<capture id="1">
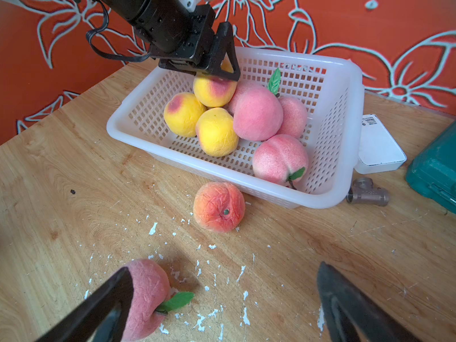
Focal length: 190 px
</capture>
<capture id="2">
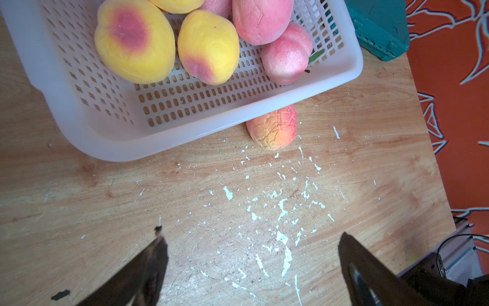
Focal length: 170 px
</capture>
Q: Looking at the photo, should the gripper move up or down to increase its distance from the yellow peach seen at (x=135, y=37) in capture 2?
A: Down.
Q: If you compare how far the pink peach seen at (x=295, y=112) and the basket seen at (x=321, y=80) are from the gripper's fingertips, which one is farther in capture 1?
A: The basket.
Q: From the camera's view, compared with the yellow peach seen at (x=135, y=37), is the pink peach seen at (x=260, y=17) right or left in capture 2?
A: Right.
